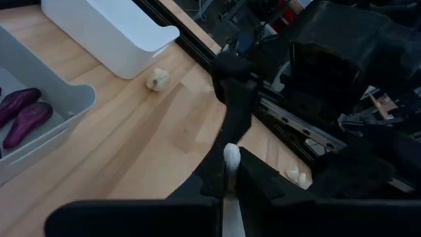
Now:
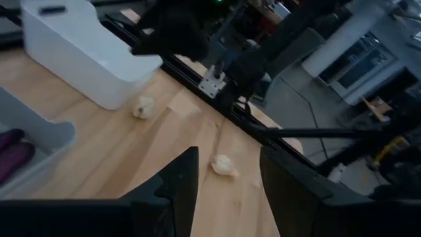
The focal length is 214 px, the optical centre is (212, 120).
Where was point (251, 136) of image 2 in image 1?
[259, 120]
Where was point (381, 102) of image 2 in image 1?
[388, 100]
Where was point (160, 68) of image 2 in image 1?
[175, 41]
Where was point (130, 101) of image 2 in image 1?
[144, 72]
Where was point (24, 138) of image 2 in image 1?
[41, 98]
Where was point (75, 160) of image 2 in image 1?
[90, 126]
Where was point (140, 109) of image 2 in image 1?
[154, 81]
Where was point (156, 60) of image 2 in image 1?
[174, 31]
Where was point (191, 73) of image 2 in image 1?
[205, 50]
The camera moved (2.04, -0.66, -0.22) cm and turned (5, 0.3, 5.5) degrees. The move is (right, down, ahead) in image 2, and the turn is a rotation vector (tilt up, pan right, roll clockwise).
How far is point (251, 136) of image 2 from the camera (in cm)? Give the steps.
In image 1: (259, 120)
Lens distortion: small
With the camera's turn undone = (259, 120) rotated by (-5, -0.3, -5.5) degrees = (259, 134)
Disparity in x = 259 - 251 = 8 px, too small to triangulate
Depth ≈ 61.1 cm
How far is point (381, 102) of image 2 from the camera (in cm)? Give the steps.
In image 1: (388, 100)
Lens distortion: small
With the camera's turn undone = (388, 100) rotated by (-5, -0.3, -5.5) degrees = (383, 102)
Disparity in x = 383 - 381 = 2 px, too small to triangulate
Depth ≈ 446.0 cm
